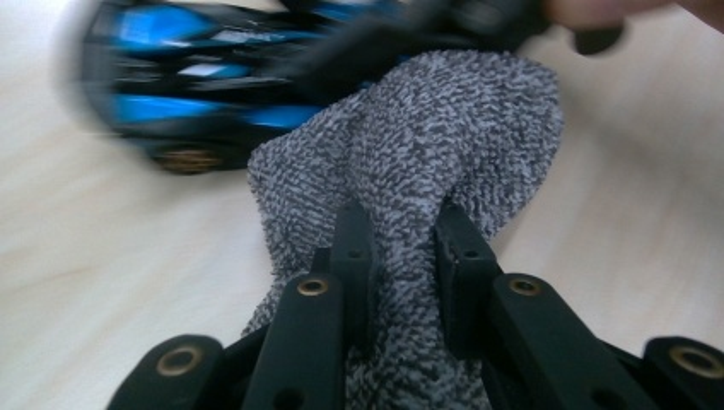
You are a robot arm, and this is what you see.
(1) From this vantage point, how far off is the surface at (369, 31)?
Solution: 10.9 centimetres.
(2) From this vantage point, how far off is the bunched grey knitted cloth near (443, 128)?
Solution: 8.1 centimetres.
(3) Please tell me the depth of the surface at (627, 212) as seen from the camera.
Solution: 17.7 centimetres.
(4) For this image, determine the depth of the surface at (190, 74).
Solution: 13.4 centimetres.
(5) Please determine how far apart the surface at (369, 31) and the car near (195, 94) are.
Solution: 6.8 centimetres.
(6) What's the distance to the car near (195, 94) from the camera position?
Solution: 13.3 centimetres.
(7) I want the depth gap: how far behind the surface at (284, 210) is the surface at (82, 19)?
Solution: 3.2 centimetres.
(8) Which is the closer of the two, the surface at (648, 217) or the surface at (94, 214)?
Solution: The surface at (94, 214).
